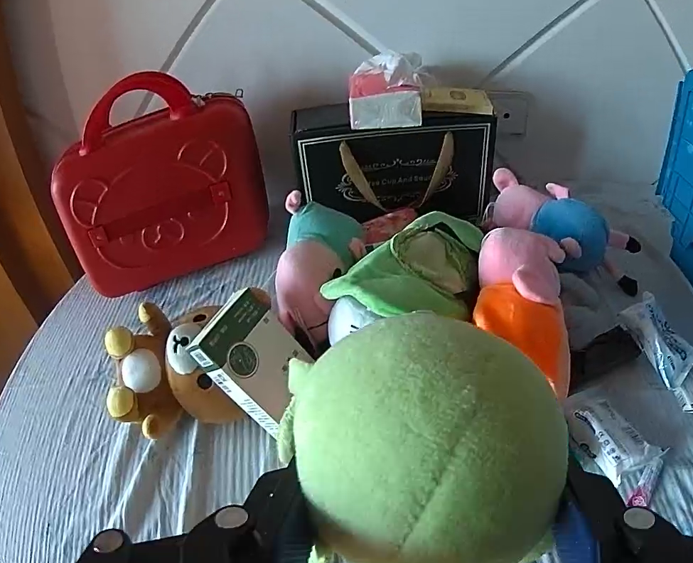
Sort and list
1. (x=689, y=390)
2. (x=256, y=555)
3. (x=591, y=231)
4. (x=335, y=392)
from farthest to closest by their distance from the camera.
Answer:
1. (x=591, y=231)
2. (x=689, y=390)
3. (x=335, y=392)
4. (x=256, y=555)

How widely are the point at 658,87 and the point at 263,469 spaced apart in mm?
883

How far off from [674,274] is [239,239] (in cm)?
64.0

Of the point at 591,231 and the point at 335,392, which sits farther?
the point at 591,231

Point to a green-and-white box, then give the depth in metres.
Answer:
[251,357], 0.377 metres

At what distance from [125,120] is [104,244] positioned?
0.254 metres

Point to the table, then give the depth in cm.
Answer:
(77, 481), 39.6 cm

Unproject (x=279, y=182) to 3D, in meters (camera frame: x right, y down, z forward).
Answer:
(-0.120, -0.173, 0.752)

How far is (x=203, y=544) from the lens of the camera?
6.9cm

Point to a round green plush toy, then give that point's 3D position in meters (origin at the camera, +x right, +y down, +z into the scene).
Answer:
(429, 446), at (0.015, 0.031, 0.078)

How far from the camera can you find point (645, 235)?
58.1 centimetres

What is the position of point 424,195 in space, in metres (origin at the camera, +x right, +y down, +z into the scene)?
(0.108, -0.124, 0.611)

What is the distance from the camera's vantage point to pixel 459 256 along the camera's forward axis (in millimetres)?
423

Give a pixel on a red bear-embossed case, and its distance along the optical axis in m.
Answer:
[163,197], 0.541 m

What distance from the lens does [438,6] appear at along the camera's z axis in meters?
0.566

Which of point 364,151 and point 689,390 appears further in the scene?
point 364,151

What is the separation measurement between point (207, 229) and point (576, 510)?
58.5 cm

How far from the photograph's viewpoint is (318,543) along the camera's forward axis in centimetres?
8.9

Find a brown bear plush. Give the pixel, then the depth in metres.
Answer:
(163,371), 0.415 metres

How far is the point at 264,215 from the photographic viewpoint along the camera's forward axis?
0.629 metres

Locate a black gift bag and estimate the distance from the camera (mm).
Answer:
(394, 168), 589 mm

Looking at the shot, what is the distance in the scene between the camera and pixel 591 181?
0.739 meters

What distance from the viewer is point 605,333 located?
0.412 meters
